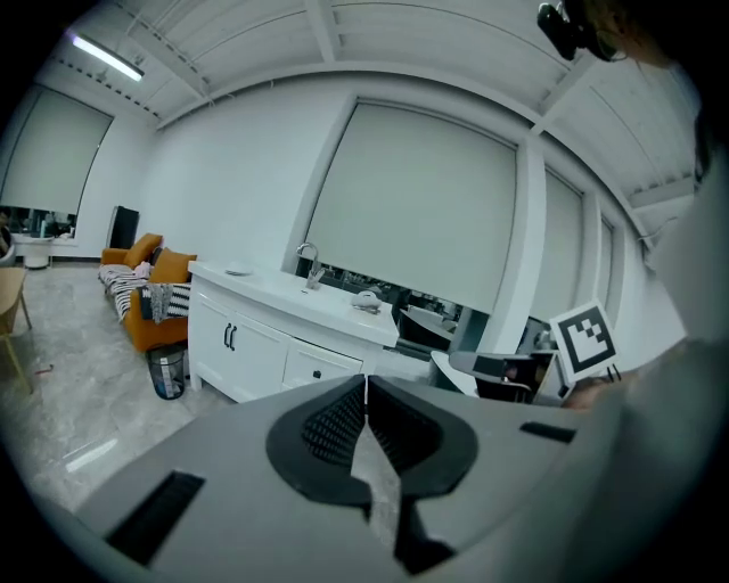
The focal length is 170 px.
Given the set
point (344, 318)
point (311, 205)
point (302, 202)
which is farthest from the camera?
point (311, 205)

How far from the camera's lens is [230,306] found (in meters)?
0.65

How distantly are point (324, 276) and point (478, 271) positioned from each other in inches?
48.37

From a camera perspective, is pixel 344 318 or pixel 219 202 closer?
pixel 344 318

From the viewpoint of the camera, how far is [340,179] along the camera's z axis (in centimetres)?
122.9

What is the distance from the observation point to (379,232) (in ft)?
4.02

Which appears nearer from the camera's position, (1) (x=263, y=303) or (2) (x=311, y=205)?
(1) (x=263, y=303)

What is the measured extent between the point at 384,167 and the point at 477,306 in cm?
131.5

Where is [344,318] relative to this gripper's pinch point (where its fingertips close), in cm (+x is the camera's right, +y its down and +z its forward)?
(-7.3, 3.7, 46.0)

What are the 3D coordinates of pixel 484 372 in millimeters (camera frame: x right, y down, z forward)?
(134, 91, 157)

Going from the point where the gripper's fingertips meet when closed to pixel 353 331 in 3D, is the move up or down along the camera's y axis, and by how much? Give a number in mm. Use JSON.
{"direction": "down", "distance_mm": 83}

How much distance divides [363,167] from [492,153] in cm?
119.4

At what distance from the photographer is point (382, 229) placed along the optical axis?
1.22 m

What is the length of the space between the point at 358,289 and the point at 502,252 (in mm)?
1214

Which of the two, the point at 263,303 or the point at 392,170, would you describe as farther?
the point at 392,170

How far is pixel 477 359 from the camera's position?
0.17 metres

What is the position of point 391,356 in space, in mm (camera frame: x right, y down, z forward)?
(211, 507, 1268)

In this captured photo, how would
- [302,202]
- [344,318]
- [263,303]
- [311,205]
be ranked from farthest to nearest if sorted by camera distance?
1. [311,205]
2. [302,202]
3. [263,303]
4. [344,318]

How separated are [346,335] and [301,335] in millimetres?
180

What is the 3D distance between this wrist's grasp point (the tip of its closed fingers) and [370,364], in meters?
0.54

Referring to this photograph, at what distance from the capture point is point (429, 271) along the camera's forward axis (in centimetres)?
120.9

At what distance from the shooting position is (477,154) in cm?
109.8

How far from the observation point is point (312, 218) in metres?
1.27

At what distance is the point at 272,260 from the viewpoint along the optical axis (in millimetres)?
1115

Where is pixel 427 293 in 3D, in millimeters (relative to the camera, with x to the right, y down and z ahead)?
(470, 14, 1221)

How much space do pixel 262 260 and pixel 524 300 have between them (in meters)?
1.93

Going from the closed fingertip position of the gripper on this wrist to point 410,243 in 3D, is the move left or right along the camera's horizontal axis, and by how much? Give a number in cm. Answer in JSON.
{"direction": "right", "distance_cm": 33.4}
